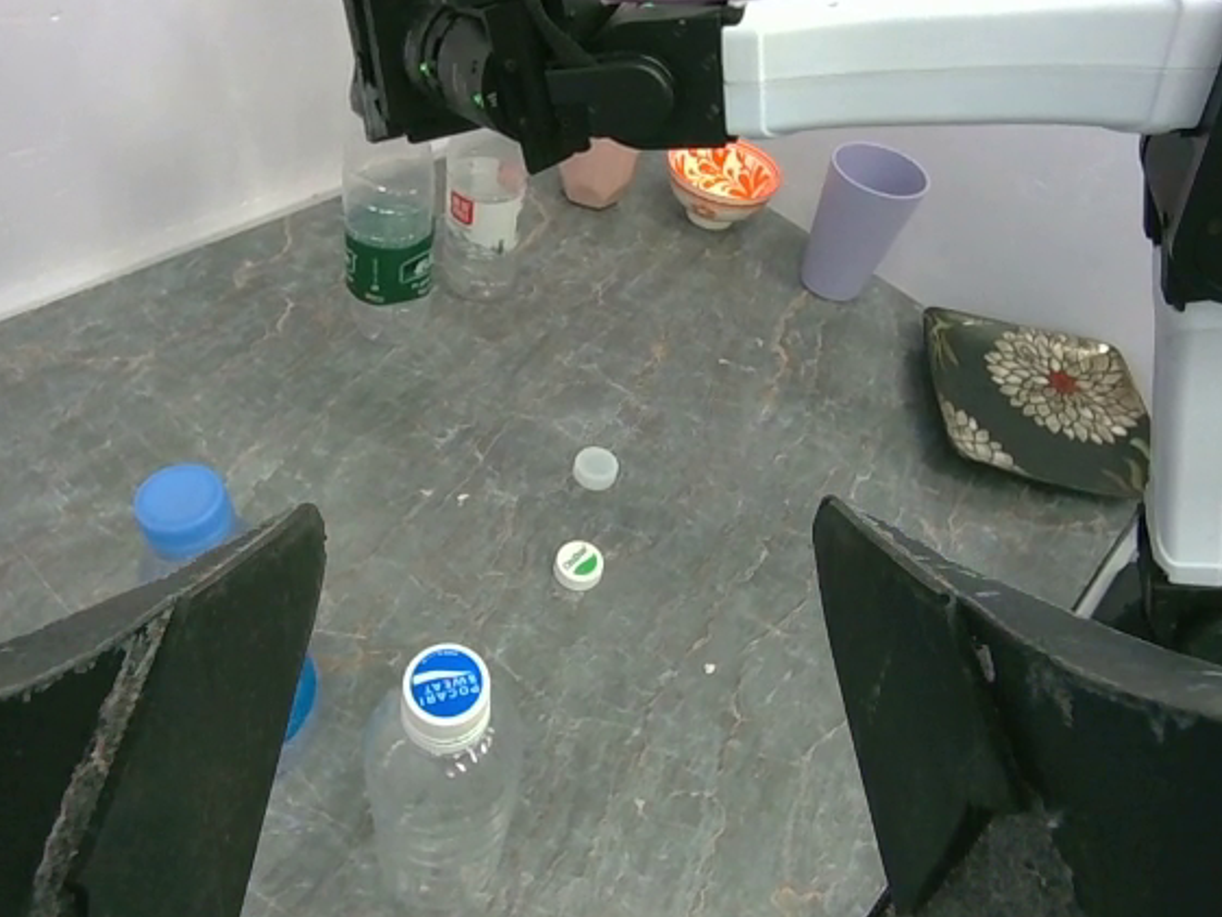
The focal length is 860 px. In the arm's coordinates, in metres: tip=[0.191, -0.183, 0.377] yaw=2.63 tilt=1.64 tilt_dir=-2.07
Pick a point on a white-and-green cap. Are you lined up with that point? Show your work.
White-and-green cap: pixel (578, 567)
Where the gripper would land if it went straight down: below the picture
Gap right in the picture: about 0.047 m
Gap up in the picture: about 0.229 m
Picture right, in the arm's axes = (cos(yaw), sin(yaw)) = (cos(2.63), sin(2.63)) = (-0.872, 0.490)
Picture up, in the arm's axes = (-sin(yaw), cos(yaw)) = (-0.490, -0.872)
Move = gap right * picture right + gap up * picture up = 0.047 * (-0.872, 0.490) + 0.229 * (-0.490, -0.872) = (-0.153, -0.177) m
New position = tip + move = (0.191, -0.183) + (-0.153, -0.177) = (0.038, -0.360) m
Length of the move = sqrt((-0.153)^2 + (-0.177)^2) = 0.234 m
Lined up (within 0.02 m)? 0.234 >= 0.02, so no
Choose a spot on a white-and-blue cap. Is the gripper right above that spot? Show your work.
White-and-blue cap: pixel (445, 691)
Where the gripper would land if it went straight down: below the picture
Gap right in the picture: about -0.024 m
Gap up in the picture: about 0.041 m
Picture right, in the arm's axes = (cos(yaw), sin(yaw)) = (cos(2.63), sin(2.63)) = (-0.872, 0.490)
Picture up, in the arm's axes = (-sin(yaw), cos(yaw)) = (-0.490, -0.872)
Move = gap right * picture right + gap up * picture up = -0.024 * (-0.872, 0.490) + 0.041 * (-0.490, -0.872) = (0.001, -0.048) m
New position = tip + move = (0.191, -0.183) + (0.001, -0.048) = (0.192, -0.231) m
Length of the move = sqrt(0.001^2 + (-0.048)^2) = 0.048 m
Lined up (within 0.02 m)? 0.048 >= 0.02, so no
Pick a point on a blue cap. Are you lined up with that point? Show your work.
Blue cap: pixel (188, 508)
Where the gripper would land if it went straight down: below the picture
Gap right in the picture: about -0.124 m
Gap up in the picture: about 0.100 m
Picture right, in the arm's axes = (cos(yaw), sin(yaw)) = (cos(2.63), sin(2.63)) = (-0.872, 0.490)
Picture up, in the arm's axes = (-sin(yaw), cos(yaw)) = (-0.490, -0.872)
Move = gap right * picture right + gap up * picture up = -0.124 * (-0.872, 0.490) + 0.100 * (-0.490, -0.872) = (0.059, -0.148) m
New position = tip + move = (0.191, -0.183) + (0.059, -0.148) = (0.250, -0.331) m
Length of the move = sqrt(0.059^2 + (-0.148)^2) = 0.159 m
Lined up (within 0.02 m)? 0.159 >= 0.02, so no
